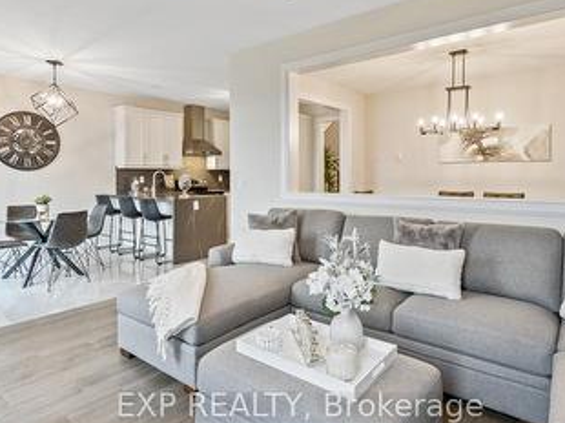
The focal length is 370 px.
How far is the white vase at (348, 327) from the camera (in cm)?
161.6
